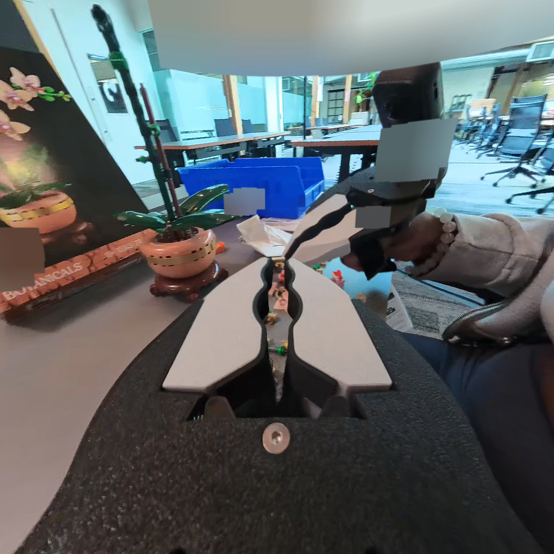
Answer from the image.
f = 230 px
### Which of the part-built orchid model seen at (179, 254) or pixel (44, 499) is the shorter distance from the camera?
Pixel (44, 499).

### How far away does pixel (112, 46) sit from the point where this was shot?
13.9 cm.

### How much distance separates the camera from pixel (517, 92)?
471.4 cm.

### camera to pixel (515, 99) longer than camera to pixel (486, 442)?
Yes.

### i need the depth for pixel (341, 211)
21.5 cm.

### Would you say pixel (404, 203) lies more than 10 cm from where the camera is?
Yes.

